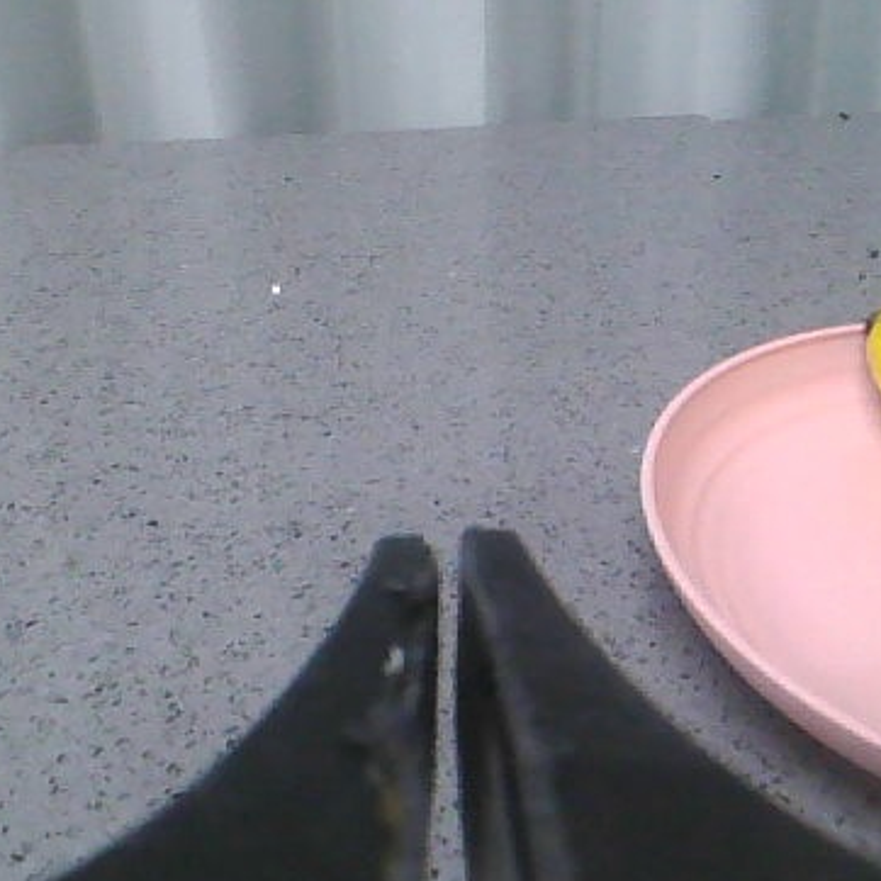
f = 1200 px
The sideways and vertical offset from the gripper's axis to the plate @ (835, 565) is 109 mm to the right and 99 mm down.
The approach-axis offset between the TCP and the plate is 182 mm.
